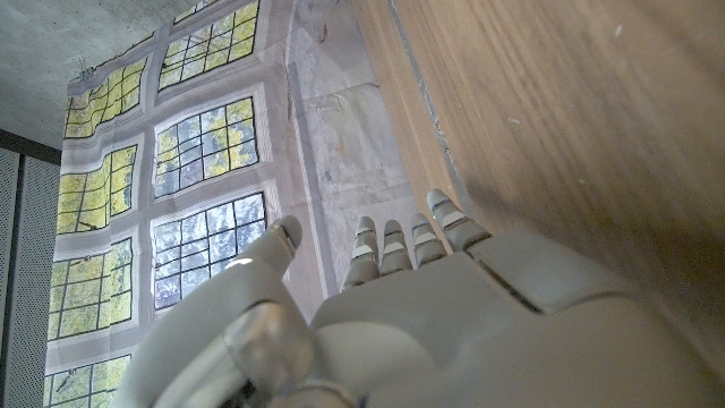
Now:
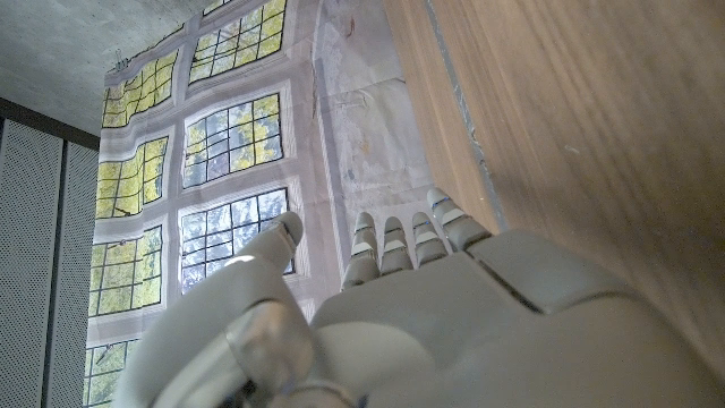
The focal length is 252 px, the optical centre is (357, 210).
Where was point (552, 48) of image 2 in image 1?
[491, 29]
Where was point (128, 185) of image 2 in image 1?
[94, 197]
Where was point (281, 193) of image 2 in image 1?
[257, 197]
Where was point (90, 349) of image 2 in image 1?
[49, 376]
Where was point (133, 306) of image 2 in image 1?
[99, 326]
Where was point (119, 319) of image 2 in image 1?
[84, 340]
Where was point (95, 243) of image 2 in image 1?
[56, 260]
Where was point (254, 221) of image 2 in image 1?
[230, 227]
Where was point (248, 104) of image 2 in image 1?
[221, 109]
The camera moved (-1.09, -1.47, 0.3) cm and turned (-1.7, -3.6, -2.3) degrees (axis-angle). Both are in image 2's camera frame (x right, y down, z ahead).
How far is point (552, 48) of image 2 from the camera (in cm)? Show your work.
Match in image 1: (491, 29)
Lens distortion: small, but non-square pixels can throw off triangulation
Depth ≈ 11.2 cm
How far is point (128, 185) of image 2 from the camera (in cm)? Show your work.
Match in image 1: (94, 197)
Lens distortion: small
With the camera's turn undone = (94, 197) rotated by (1.7, 3.6, 2.3) degrees = (125, 181)
Shift in y = 181 - 185 = -4 px, too small to triangulate
Depth ≈ 71.2 cm
